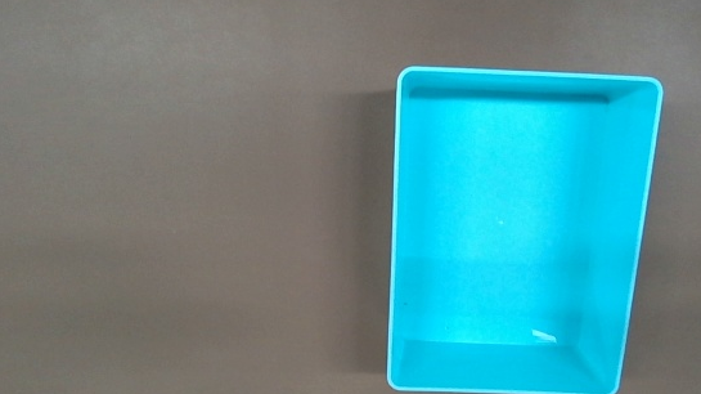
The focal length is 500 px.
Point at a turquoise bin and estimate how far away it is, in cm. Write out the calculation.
Location: (525, 168)
Opposite edges: (393, 227), (641, 237)
Size in the image = √((641 − 393)² + (237 − 227)²) = 248 px
Physical size ≈ 26.7 cm
Depth = focal length × physical size ÷ size in the image = 500 × 26.7 ÷ 248 = 53.8 cm
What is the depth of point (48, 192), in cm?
58.6
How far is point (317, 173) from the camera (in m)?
0.578
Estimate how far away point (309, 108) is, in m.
0.563
